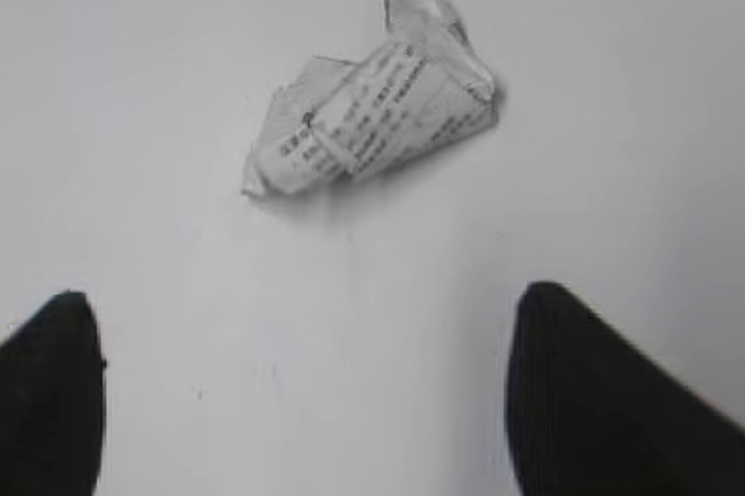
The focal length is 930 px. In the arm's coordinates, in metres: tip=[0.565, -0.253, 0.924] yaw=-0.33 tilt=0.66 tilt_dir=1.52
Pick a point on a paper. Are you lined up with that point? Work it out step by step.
Paper: pixel (373, 118)
Spot straight below the gripper: (403, 360)
Gap right in the image ≈ -0.004 m
Gap up in the image ≈ 0.061 m
Image right, in the arm's axes = (cos(yaw), sin(yaw)) = (cos(-0.33), sin(-0.33)) = (0.946, -0.324)
Image up, in the arm's axes = (-sin(yaw), cos(yaw)) = (0.324, 0.946)
Move = gap right × image right + gap up × image up = -0.004 × (0.946, -0.324) + 0.061 × (0.324, 0.946) = (0.016, 0.059) m
Target = tip + move = (0.565, -0.253) + (0.016, 0.059) = (0.581, -0.194) m
Length of the move = √(0.016² + 0.059²) = 0.061 m
Lined up (within 0.02 m)? 0.061 ≥ 0.02, so no
